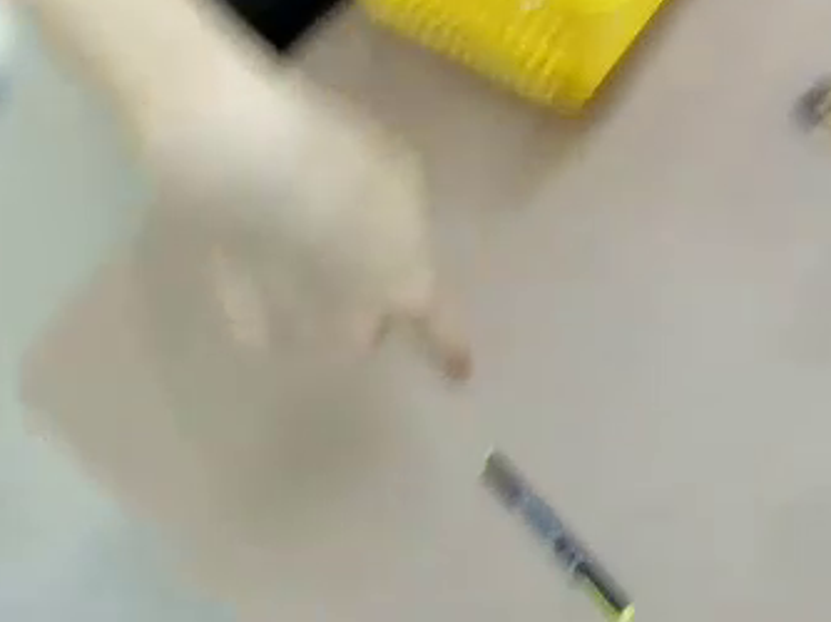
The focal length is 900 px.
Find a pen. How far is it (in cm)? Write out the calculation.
Pixel: (551, 536)
Edges: (486, 461), (631, 615)
Size in the image = sqrt((631 - 486)^2 + (615 - 461)^2) = 212 px
Real size ≈ 13.2 cm
Depth = focal length * real size / size in the image = 900 * 13.2 / 212 = 56.0 cm
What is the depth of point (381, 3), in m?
0.635
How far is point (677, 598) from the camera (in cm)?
51.3
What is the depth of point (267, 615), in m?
0.559
